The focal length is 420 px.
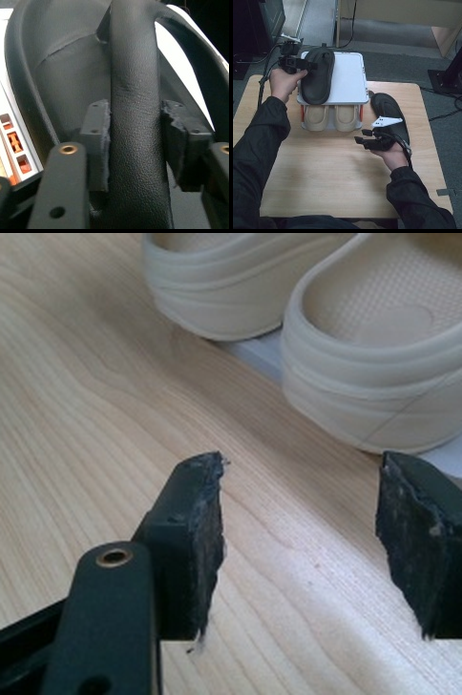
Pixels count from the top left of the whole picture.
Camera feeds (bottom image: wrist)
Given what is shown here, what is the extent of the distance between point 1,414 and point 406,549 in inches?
9.98

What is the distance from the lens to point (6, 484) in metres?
0.230

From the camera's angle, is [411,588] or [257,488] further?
[257,488]

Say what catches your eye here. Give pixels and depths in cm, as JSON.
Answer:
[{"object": "clogs", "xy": [399, 349], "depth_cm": 13.6}]

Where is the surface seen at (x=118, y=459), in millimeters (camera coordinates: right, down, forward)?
(-58, -2, 223)

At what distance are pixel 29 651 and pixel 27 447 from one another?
0.197 meters

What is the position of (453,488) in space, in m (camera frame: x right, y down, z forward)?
(0.045, 0.005, 0.080)

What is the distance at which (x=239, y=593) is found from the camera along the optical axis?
169mm

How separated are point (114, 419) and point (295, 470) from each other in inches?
4.28

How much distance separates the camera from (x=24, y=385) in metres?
0.274

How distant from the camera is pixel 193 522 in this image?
0.075 metres

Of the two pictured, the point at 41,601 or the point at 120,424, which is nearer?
the point at 41,601

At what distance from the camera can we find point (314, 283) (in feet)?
0.563

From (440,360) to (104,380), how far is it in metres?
0.193

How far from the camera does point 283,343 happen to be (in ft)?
0.562

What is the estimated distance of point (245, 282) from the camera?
8.21 inches

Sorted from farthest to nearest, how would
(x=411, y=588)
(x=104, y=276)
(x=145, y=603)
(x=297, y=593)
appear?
(x=104, y=276) > (x=297, y=593) > (x=411, y=588) > (x=145, y=603)

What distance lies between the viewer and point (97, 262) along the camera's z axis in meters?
0.345
